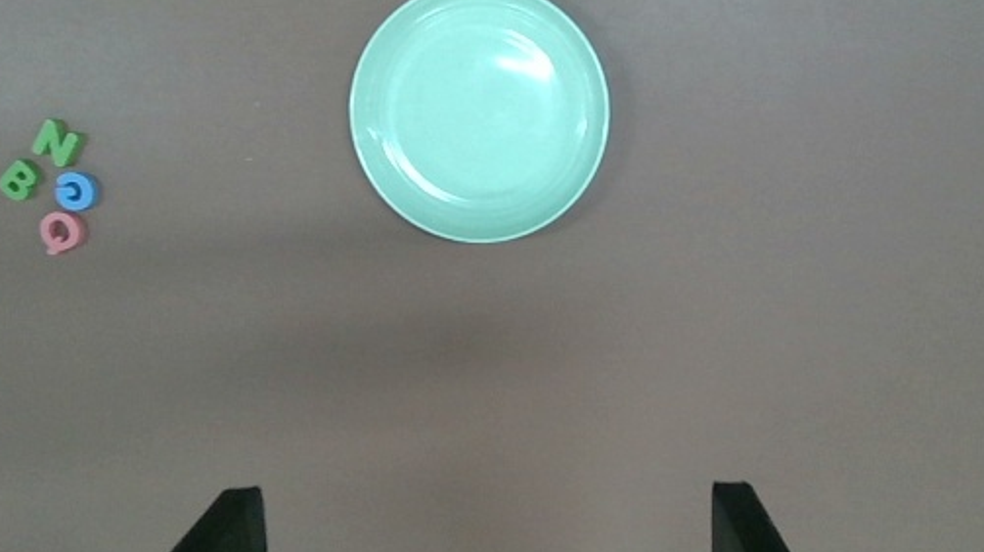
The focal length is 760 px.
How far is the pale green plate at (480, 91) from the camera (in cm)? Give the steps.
Physical size: about 19.7 cm
Edges: (351, 111), (607, 111)
Size in the image = 607 - 351 = 256 px
Distance from the camera = focal length * physical size / size in the image = 760 * 19.7 / 256 = 58.5 cm
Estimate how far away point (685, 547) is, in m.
0.659
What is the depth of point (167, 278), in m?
0.636
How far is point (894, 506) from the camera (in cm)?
64.4
